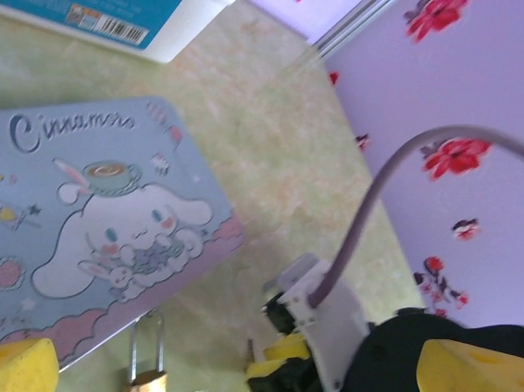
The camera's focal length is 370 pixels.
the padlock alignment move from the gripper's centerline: Left: 5.9 centimeters and down: 13.5 centimeters
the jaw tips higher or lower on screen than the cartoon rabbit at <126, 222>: Lower
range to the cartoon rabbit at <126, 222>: 21.0 centimeters
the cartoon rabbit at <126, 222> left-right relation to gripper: Left
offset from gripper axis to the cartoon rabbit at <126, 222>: Left: 6.4 centimeters and down: 3.0 centimeters
